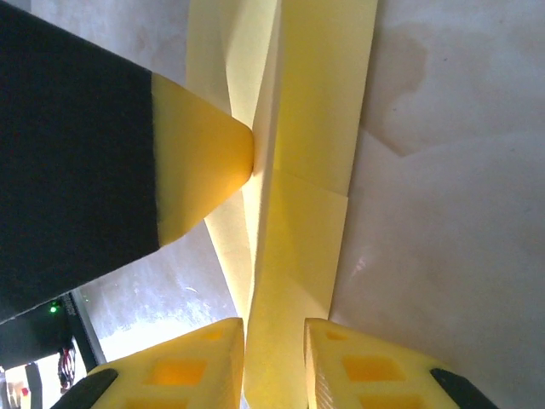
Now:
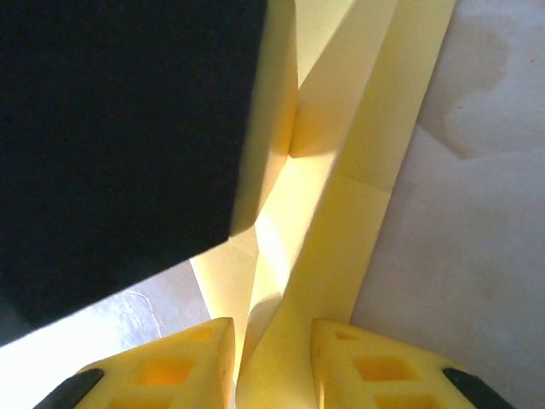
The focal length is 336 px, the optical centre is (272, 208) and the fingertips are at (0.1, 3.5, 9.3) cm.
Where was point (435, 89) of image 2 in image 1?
[373, 95]
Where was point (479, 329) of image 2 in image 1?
[429, 312]
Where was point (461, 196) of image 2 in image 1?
[403, 191]
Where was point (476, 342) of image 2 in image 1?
[428, 324]
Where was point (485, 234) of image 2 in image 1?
[427, 224]
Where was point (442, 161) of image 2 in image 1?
[385, 160]
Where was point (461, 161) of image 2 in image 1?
[401, 158]
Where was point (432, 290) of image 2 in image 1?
[389, 277]
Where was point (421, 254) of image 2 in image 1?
[378, 246]
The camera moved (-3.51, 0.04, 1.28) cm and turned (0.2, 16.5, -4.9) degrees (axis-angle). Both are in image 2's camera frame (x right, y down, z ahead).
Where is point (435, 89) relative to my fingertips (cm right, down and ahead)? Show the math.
Same point in image 1: (373, 95)
Lens distortion: small
Without the rotation = (373, 95) rotated by (-0.2, -16.5, 4.9) degrees = (282, 106)
Disparity in x = 282 - 435 = -153 px
Pixels from centre = 282 - 272 = 10 px
Depth = (focal length · move right - pixels from centre · move ahead) / disparity = (336 · (-3.51) - 10 · 1.28) / (-153) = (-1179.36 - 12.8) / (-153) = -1192.16 / (-153) = 7.8 cm
Right of the camera = (x - centre x) · depth / focal length = (435 - 272) · 7.8 / 336 = 3.8 cm
Down from the camera = (y - centre y) · depth / focal length = (89 - 208) · 7.8 / 336 = -2.8 cm
From the fingertips = (right, down, depth) - fingertips = (3.8, -2.8, 7.8) - (0.1, 3.5, 9.3) = (3.7, -6.3, -1.5) cm
Between the fingers? no
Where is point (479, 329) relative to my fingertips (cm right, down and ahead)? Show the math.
Same point in image 1: (429, 312)
Lens distortion: small
Without the rotation = (429, 312) rotated by (-0.2, -16.5, 4.9) degrees = (314, 313)
Disparity in x = 314 - 479 = -165 px
Pixels from centre = 314 - 272 = 42 px
Depth = (focal length · move right - pixels from centre · move ahead) / disparity = (336 · (-3.51) - 42 · 1.28) / (-165) = (-1179.36 - 53.76) / (-165) = -1233.12 / (-165) = 7.5 cm
Right of the camera = (x - centre x) · depth / focal length = (479 - 272) · 7.5 / 336 = 4.6 cm
Down from the camera = (y - centre y) · depth / focal length = (329 - 208) · 7.5 / 336 = 2.7 cm
From the fingertips = (right, down, depth) - fingertips = (4.6, 2.7, 7.5) - (0.1, 3.5, 9.3) = (4.5, -0.8, -1.8) cm
Between the fingers? maybe
